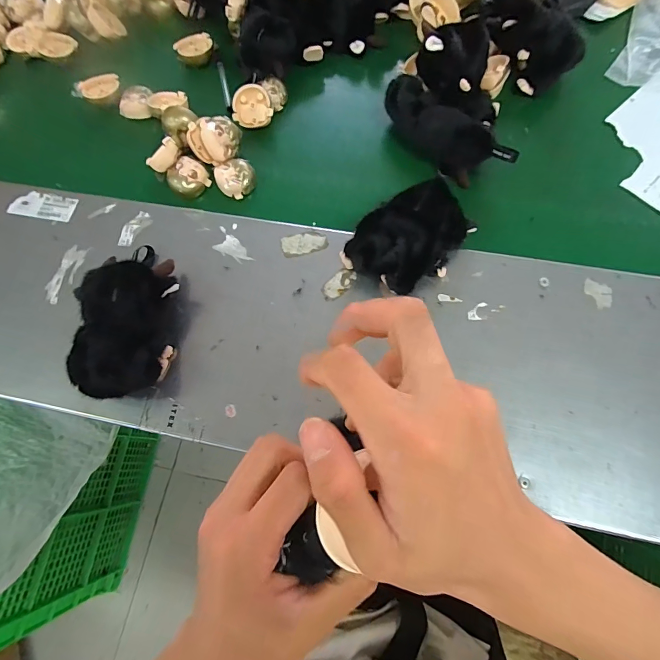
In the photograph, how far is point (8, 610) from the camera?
24.85 inches

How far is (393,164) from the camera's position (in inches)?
18.69

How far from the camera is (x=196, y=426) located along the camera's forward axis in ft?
1.165

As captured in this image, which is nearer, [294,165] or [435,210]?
[435,210]

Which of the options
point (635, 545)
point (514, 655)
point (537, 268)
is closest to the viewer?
point (537, 268)

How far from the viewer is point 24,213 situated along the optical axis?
0.441 metres

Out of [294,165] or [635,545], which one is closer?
[294,165]

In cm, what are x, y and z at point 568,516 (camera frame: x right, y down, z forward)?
(19.6, 15.3, 31.5)

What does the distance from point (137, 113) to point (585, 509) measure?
65.5cm

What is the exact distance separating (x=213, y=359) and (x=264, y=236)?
0.142 meters

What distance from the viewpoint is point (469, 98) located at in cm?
42.3

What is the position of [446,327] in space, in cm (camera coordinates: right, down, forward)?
(11.2, -0.3, 37.1)

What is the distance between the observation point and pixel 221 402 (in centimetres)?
36.1

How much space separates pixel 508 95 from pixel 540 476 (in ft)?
1.481

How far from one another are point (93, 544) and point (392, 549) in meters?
0.930

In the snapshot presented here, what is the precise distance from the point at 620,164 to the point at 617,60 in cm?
16.0

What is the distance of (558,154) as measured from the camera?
44.9 cm

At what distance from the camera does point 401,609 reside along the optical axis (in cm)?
38.2

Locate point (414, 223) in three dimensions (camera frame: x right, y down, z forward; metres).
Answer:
(0.081, -0.103, 0.370)

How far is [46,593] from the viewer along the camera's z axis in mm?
709

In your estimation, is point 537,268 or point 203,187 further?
point 203,187

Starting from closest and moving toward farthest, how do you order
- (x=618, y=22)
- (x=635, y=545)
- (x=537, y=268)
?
(x=537, y=268)
(x=618, y=22)
(x=635, y=545)

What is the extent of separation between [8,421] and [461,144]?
0.708 metres
